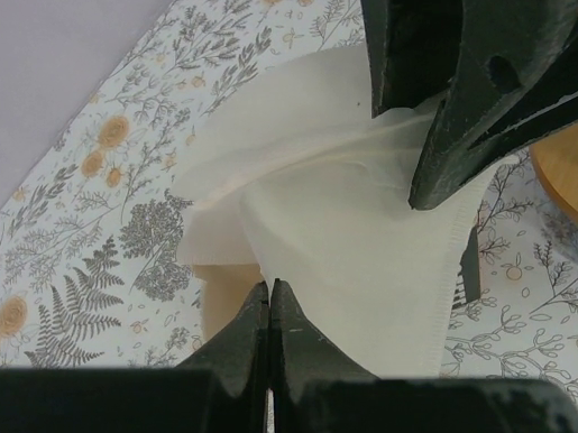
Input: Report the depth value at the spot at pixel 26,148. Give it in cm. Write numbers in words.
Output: Forty-eight centimetres.
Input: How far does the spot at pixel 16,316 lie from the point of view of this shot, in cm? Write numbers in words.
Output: Forty-three centimetres.
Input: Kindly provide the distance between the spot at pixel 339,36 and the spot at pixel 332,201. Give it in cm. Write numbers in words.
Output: Twenty-nine centimetres.
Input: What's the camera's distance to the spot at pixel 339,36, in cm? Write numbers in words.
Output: Forty centimetres.
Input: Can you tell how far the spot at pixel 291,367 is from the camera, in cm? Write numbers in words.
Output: Eight centimetres.
